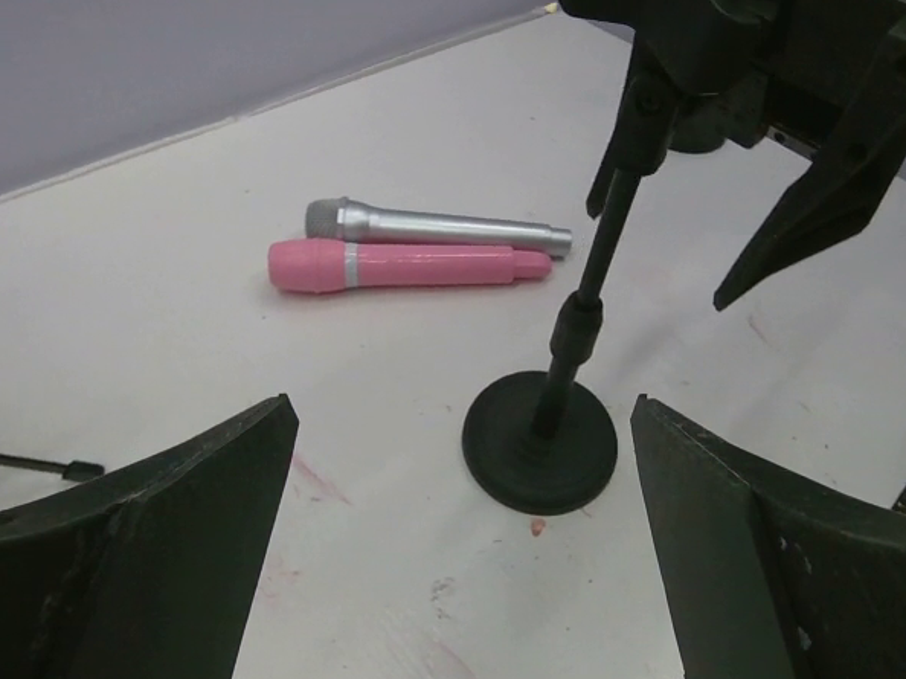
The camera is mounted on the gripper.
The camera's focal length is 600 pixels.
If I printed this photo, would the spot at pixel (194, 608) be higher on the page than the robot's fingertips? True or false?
False

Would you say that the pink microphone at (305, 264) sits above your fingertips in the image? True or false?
True

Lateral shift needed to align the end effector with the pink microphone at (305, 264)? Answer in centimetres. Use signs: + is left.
13.8

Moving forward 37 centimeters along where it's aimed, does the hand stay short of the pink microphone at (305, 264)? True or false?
False

